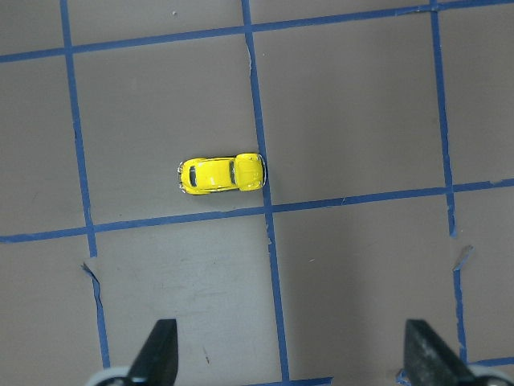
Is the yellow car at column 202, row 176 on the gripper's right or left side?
left

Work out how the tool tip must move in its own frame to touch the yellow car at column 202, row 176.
left: 8.4 cm, up: 4.5 cm, forward: 30.5 cm

